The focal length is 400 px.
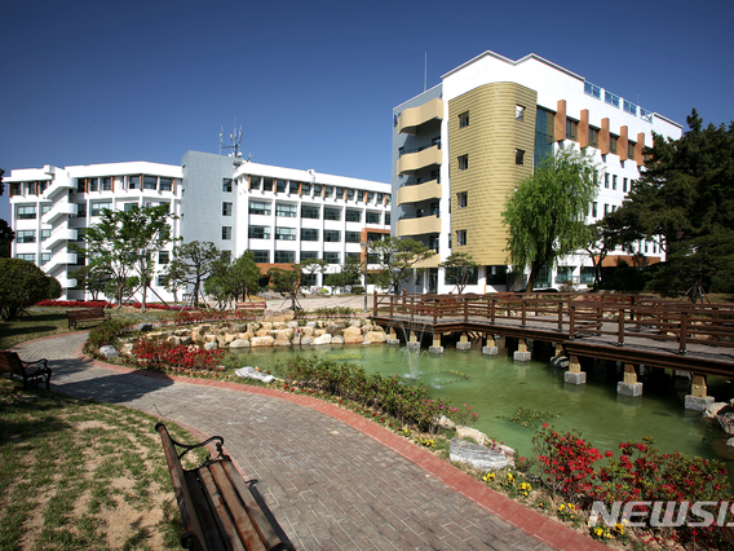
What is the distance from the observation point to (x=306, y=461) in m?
5.67

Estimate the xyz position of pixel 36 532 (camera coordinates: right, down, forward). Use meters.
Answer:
(-2.99, 2.32, 3.66)

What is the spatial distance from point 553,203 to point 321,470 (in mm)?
25692

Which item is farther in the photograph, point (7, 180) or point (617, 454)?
point (7, 180)

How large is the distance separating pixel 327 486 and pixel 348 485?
10.1 inches

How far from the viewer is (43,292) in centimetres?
2134

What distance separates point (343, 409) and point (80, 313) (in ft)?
56.7

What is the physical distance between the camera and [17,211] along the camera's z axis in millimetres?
51661

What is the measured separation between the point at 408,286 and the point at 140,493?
35.8m

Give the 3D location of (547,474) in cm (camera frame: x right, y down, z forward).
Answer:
(234, 258, 521)

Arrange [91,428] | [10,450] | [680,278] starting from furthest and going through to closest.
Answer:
[680,278], [91,428], [10,450]

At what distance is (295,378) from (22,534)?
6.47 meters

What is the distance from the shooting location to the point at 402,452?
597 centimetres

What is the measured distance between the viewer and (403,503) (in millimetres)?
4624

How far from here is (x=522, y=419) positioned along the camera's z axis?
29.8 ft

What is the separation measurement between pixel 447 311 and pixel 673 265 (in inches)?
491

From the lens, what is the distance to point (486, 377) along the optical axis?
13642 millimetres

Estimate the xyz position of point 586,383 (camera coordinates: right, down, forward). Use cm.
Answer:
(718, 353, 1315)

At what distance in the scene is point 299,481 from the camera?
5.09m

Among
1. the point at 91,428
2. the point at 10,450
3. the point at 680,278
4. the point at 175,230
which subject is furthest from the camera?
the point at 175,230

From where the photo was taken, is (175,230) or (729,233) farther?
(175,230)

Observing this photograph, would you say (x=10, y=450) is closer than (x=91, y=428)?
Yes

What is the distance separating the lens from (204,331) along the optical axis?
1964 centimetres
